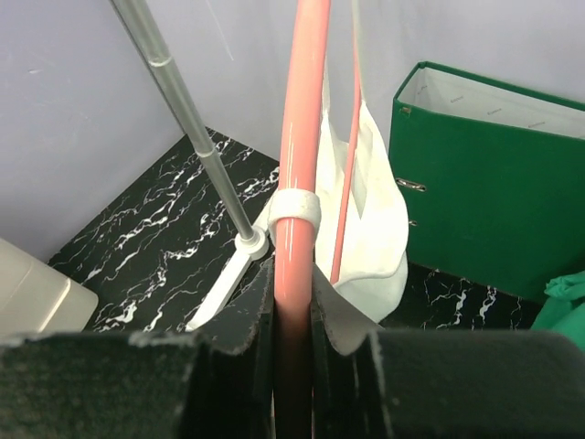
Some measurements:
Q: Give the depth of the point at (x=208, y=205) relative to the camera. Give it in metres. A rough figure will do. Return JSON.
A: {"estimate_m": 0.73}
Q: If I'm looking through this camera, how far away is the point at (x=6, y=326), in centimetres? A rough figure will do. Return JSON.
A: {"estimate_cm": 50}
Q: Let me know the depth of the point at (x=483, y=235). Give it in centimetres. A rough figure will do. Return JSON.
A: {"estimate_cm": 45}
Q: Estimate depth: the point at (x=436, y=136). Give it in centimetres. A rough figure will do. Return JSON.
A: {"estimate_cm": 36}
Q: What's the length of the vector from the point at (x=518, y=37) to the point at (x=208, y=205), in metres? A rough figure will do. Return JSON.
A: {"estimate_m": 0.57}
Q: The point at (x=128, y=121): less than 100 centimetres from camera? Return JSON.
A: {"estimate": true}
